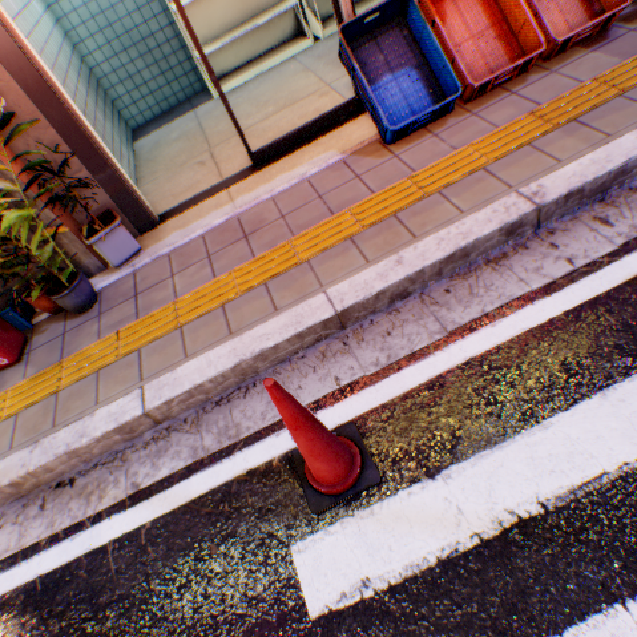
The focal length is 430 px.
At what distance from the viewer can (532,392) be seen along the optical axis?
2.12 metres

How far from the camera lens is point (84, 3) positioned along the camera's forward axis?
5.52 meters

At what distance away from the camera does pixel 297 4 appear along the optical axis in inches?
227

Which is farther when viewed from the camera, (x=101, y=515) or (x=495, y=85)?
(x=495, y=85)

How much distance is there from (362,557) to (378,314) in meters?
1.46

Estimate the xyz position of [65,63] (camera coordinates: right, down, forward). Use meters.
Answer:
(-2.70, -2.68, 4.83)

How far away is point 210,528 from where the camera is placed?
2.21 metres

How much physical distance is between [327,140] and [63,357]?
3004 mm

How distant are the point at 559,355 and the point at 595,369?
0.56 feet

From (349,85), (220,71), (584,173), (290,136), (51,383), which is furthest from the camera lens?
(220,71)

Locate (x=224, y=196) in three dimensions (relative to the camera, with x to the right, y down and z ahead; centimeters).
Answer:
(-90, -113, 419)

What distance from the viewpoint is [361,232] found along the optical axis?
310 cm

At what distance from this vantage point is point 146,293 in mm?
3551

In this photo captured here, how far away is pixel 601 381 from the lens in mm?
2050

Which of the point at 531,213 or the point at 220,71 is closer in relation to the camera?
the point at 531,213

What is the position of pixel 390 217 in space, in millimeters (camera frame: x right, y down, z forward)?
(506, -692, 3100)

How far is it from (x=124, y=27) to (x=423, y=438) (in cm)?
633

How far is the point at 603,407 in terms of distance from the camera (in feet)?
6.44

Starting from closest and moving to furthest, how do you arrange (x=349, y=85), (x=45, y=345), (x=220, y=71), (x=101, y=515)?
1. (x=101, y=515)
2. (x=45, y=345)
3. (x=349, y=85)
4. (x=220, y=71)

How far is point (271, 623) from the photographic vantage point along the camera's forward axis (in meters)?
1.81

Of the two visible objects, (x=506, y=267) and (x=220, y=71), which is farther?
(x=220, y=71)

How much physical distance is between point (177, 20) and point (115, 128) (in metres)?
1.59

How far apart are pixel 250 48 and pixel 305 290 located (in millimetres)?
4858
